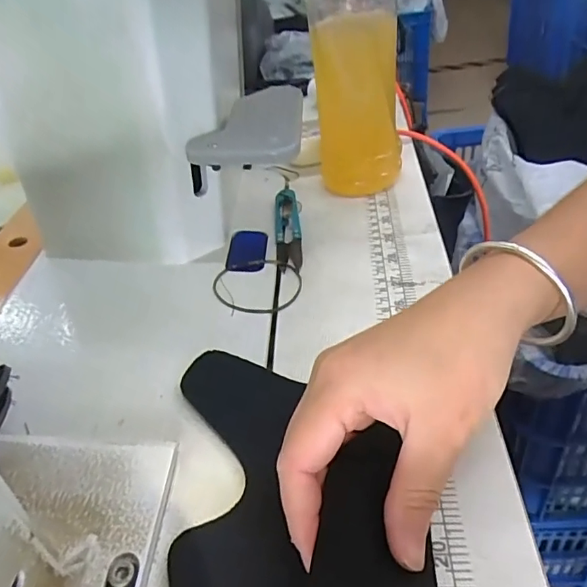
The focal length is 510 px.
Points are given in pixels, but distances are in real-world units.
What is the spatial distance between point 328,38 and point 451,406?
0.895ft

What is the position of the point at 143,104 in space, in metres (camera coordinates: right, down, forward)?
(-0.088, -0.111, 0.301)

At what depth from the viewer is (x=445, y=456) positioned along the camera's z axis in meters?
0.194

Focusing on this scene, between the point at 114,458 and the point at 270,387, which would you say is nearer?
the point at 114,458

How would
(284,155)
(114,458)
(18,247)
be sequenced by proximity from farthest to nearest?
(18,247)
(284,155)
(114,458)

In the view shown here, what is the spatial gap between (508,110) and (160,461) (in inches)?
24.29

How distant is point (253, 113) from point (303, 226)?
9.7 centimetres

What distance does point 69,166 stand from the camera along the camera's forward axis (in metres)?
0.327

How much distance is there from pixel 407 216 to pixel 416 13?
7.371 feet

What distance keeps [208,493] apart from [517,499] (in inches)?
5.36

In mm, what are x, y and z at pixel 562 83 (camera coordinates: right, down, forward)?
(375, -291, 710)

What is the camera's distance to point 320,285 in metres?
0.354

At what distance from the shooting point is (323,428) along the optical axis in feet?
0.631

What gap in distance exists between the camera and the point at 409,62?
2135mm

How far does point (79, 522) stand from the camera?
0.218 meters

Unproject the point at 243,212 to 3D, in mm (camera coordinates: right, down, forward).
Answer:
(-41, -65, 412)

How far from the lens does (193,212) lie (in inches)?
14.06

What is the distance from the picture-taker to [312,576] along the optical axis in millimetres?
196

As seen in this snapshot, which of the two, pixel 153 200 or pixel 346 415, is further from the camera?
pixel 153 200

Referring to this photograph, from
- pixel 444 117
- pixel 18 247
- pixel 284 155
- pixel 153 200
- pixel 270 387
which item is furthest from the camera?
pixel 444 117

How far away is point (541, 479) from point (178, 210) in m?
0.521

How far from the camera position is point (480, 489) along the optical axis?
224mm
